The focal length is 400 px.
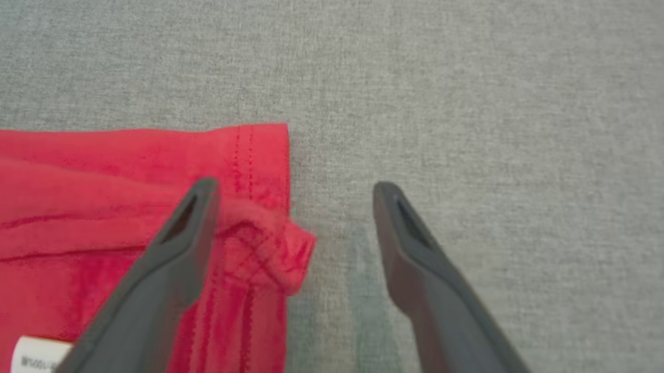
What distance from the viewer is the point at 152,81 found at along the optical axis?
0.493 ft

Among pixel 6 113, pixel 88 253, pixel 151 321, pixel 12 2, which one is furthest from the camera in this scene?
pixel 12 2

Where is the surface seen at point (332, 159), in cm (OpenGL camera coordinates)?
(0.0, 1.0, -14.5)

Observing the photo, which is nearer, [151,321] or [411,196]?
[151,321]

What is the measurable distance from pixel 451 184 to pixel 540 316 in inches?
1.99

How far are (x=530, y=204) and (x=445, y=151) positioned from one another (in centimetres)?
3.5

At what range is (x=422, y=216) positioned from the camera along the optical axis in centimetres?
14.1

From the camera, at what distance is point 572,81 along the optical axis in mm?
165

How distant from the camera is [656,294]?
0.140 metres

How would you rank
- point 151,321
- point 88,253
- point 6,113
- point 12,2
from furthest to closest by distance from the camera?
1. point 12,2
2. point 6,113
3. point 88,253
4. point 151,321

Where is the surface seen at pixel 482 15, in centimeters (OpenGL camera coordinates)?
(6.6, 7.5, -17.4)

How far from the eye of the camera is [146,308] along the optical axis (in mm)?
66

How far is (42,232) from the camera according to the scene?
0.368 feet

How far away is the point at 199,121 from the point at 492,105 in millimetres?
114

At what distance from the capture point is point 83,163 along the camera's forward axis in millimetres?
121

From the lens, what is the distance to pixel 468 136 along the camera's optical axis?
153mm

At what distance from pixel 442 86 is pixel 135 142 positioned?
0.385 feet

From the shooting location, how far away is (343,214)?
139mm

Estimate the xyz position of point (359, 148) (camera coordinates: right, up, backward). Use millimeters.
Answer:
(10, 15, -147)

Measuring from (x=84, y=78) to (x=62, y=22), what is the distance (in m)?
0.035

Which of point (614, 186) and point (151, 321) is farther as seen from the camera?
point (614, 186)

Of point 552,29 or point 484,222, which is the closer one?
point 484,222

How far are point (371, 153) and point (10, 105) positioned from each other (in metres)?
0.143
